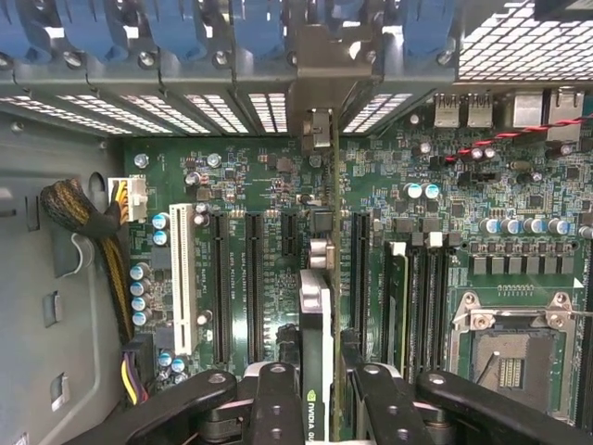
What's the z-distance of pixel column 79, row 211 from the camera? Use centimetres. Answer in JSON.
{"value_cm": 14.6}
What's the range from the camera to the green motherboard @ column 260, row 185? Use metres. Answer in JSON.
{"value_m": 0.211}
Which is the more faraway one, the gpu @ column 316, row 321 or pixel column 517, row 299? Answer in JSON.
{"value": "pixel column 517, row 299"}
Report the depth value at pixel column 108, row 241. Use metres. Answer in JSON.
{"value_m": 0.192}
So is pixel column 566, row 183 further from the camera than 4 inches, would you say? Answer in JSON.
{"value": true}
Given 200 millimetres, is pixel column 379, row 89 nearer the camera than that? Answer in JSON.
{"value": true}
